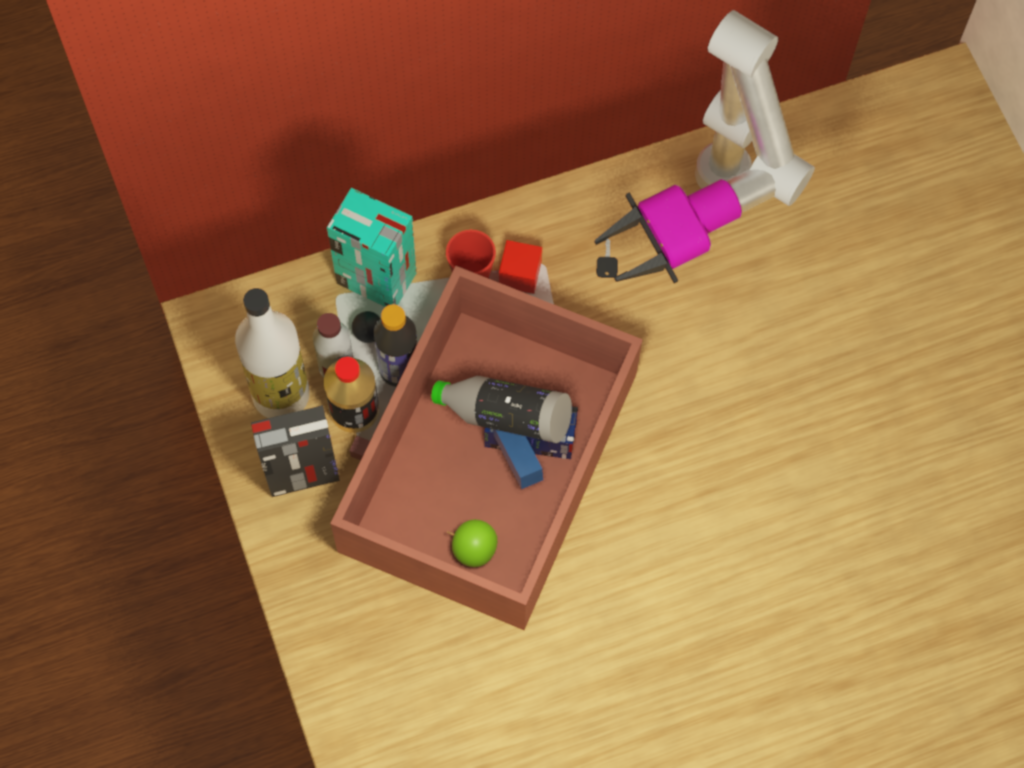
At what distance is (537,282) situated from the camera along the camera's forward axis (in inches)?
106.82

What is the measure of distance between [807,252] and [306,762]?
1157 mm

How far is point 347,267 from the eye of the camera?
8.652 feet

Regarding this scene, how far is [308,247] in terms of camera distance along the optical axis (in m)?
3.285

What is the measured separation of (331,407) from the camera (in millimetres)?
2577

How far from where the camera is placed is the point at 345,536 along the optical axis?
2.482m

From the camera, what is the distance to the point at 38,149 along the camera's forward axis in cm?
358.7

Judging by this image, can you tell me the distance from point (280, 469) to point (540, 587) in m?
0.358

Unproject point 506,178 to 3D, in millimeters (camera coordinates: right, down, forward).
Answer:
(-9, -340, 3316)

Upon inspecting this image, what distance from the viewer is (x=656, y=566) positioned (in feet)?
8.417

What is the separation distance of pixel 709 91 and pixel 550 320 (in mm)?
854

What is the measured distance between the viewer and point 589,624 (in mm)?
2536

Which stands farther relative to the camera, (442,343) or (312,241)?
(312,241)

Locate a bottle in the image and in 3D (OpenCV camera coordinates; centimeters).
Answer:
[331, 341], at (-22.9, -5.4, 254.9)

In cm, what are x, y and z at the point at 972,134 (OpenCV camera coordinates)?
(64.4, -34.9, 280.5)

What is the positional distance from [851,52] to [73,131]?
4.532 feet

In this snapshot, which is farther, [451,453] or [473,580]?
[451,453]

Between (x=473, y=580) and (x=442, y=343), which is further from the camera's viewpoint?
(x=442, y=343)
